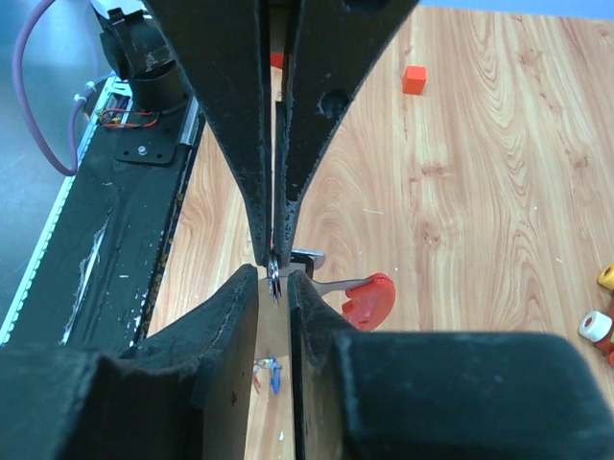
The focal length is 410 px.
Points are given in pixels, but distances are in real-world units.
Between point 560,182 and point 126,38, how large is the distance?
0.502 meters

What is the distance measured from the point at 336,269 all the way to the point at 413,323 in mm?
91

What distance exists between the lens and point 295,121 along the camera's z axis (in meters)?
0.104

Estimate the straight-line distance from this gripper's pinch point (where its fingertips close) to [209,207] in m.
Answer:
0.322

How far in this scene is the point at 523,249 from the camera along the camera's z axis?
449 mm

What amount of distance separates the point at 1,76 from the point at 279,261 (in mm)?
593

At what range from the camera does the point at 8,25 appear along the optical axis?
22.76 inches

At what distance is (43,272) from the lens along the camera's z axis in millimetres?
404

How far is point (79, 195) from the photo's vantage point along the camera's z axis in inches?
17.65

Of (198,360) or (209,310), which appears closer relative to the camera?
(198,360)

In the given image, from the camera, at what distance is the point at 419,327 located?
0.403 meters

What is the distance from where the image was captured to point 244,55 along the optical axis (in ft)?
0.273

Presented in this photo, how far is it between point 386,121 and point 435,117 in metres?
0.064

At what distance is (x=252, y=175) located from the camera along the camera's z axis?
0.392ft

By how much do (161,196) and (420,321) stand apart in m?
0.305

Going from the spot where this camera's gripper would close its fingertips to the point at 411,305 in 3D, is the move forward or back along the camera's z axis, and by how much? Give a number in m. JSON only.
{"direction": "forward", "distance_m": 0.264}

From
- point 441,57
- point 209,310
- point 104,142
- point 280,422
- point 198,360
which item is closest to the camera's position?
point 198,360

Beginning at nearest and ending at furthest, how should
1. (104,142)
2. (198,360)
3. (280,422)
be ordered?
(198,360)
(280,422)
(104,142)

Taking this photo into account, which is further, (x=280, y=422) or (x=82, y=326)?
(x=82, y=326)

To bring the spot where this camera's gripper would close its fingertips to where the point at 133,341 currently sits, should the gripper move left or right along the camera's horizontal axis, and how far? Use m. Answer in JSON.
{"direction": "left", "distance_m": 0.151}

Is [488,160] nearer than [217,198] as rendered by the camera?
No

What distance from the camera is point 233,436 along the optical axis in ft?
0.302

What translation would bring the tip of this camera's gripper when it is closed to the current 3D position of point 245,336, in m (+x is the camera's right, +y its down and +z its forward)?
(-0.004, 0.012, -0.039)

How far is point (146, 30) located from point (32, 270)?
26.9 cm

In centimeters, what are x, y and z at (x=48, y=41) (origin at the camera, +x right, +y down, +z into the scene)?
(-37.0, -27.0, 56.5)

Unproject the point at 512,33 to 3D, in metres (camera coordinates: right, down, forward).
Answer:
(0.307, -0.295, 0.623)

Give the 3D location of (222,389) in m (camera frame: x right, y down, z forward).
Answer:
(-0.016, 0.031, 0.078)
